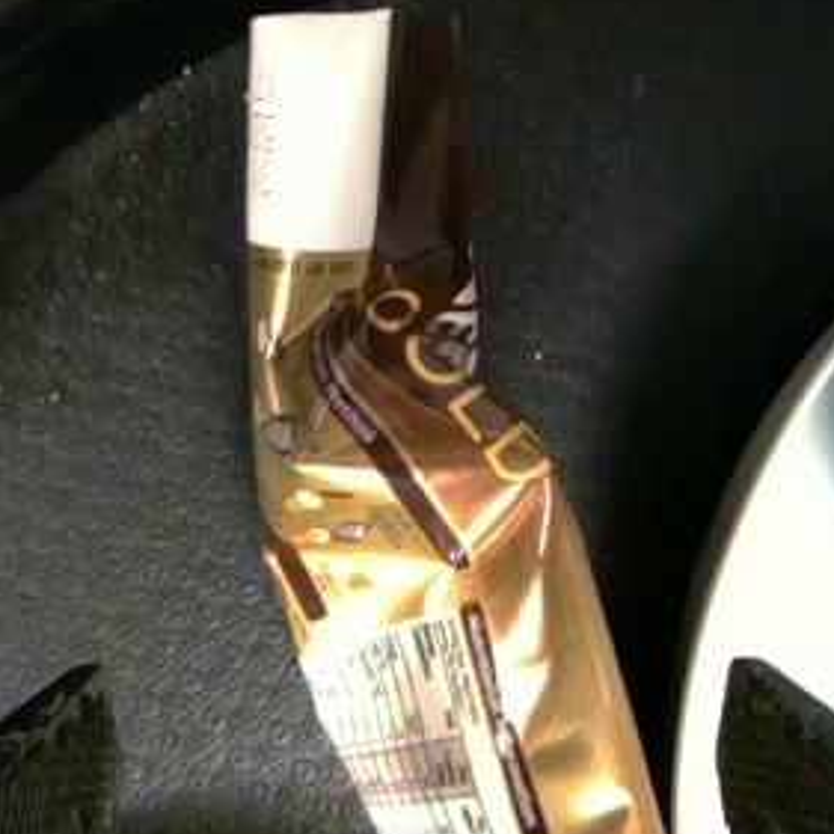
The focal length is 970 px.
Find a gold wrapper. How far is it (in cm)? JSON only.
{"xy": [428, 562], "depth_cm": 11.9}
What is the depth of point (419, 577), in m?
0.120
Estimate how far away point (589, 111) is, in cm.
13.7
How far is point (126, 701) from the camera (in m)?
0.133
